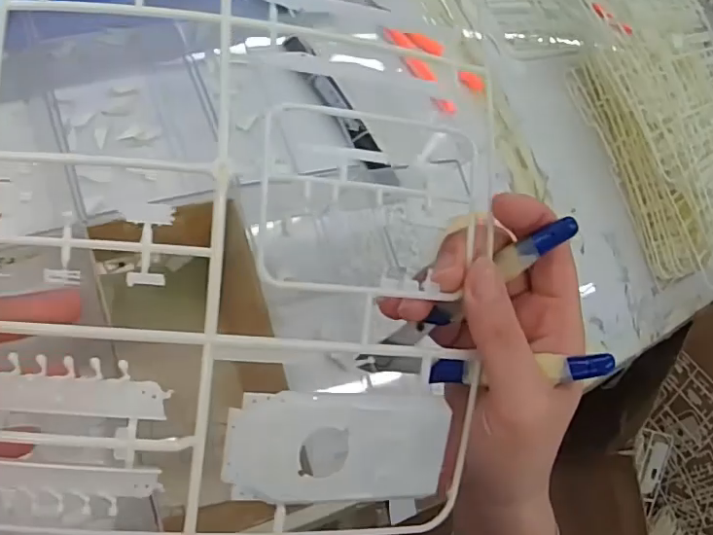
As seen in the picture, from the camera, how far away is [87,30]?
15.31 inches

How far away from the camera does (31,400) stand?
174 mm

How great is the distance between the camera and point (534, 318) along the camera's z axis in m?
0.260

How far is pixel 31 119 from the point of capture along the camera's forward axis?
1.165ft

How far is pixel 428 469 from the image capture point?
0.242 m

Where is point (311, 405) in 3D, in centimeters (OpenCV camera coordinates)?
(-1.6, 5.0, 21.8)

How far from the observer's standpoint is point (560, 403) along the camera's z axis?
9.80 inches

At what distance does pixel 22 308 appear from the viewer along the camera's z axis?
0.196 m

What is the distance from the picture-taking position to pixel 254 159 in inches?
16.75

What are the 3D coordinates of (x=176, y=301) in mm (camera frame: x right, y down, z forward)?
(-111, 21, 358)

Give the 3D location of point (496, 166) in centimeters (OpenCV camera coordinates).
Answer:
(13.8, -9.4, 55.6)

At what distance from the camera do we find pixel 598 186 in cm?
64.7
